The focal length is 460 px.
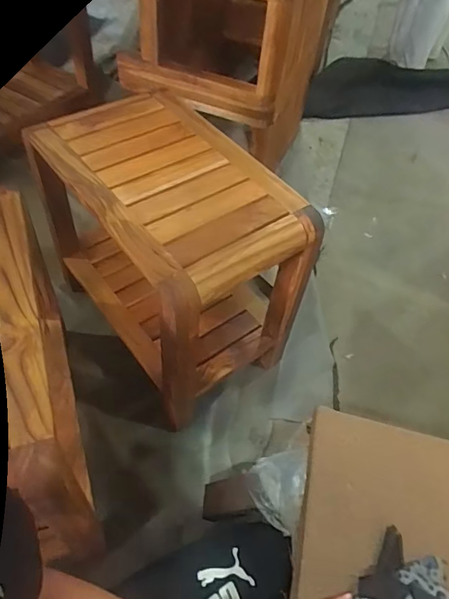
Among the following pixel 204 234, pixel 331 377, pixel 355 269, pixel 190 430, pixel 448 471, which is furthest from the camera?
pixel 355 269

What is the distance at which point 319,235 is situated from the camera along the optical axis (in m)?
0.779

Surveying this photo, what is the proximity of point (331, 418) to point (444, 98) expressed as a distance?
6.187 feet

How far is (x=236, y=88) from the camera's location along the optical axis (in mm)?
1299

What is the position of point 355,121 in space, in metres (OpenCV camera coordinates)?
(0.529, -0.719, 1.875)

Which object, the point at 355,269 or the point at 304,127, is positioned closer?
the point at 355,269

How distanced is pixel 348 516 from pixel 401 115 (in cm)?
181.5

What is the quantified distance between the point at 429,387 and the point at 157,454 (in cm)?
63.8

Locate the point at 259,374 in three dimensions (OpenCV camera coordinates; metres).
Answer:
(0.082, 0.173, 1.077)

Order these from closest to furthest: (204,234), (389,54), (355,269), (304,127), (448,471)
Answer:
(448,471), (204,234), (355,269), (304,127), (389,54)

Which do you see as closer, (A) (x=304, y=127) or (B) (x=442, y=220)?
(B) (x=442, y=220)

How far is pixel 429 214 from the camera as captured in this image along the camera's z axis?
4.852ft

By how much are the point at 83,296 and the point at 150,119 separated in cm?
52.5

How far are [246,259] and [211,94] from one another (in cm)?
83.6

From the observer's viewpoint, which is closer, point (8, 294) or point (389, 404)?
point (8, 294)

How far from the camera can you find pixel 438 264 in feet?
4.572

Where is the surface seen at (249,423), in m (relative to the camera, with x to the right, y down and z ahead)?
(0.055, 0.272, 1.014)

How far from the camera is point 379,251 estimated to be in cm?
143.2

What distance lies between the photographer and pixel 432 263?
4.590ft

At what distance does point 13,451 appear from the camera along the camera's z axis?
0.495m

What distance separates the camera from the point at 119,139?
3.008 feet

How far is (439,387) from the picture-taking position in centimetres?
107.2

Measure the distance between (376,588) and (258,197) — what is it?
572mm
